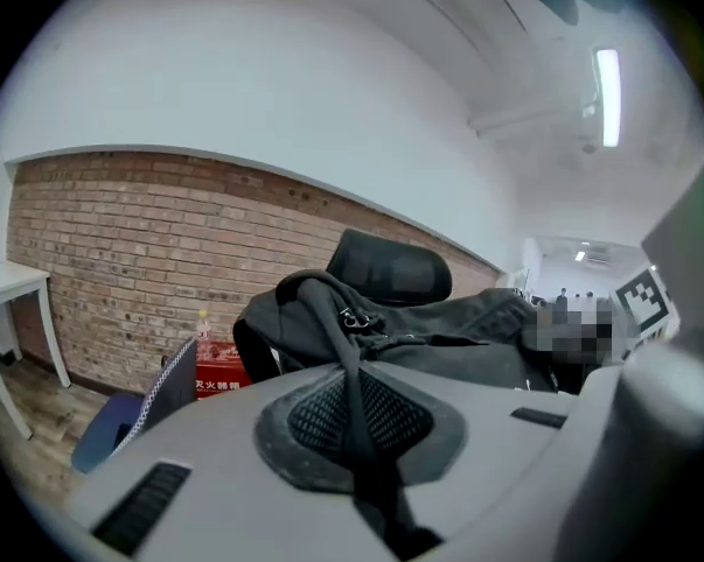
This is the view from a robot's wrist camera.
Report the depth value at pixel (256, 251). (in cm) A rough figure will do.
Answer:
About 80 cm from the camera.
